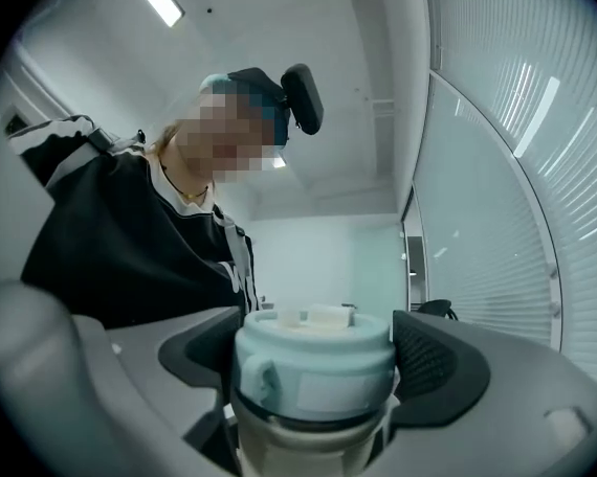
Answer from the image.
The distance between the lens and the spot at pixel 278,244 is 297cm.
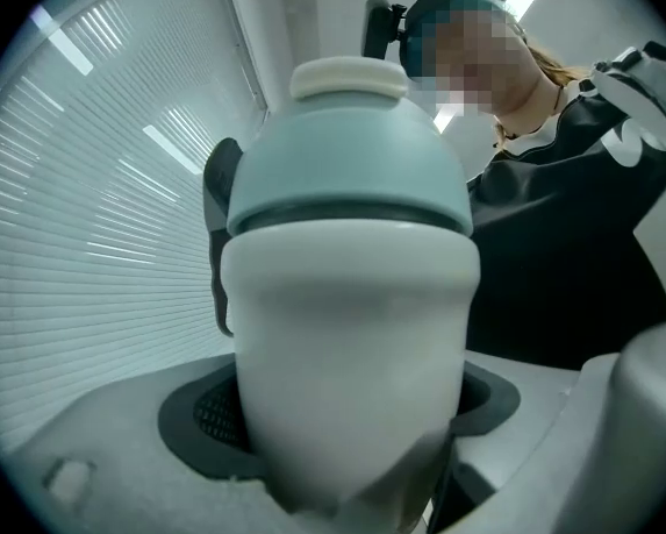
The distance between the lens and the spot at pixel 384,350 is 6cm.
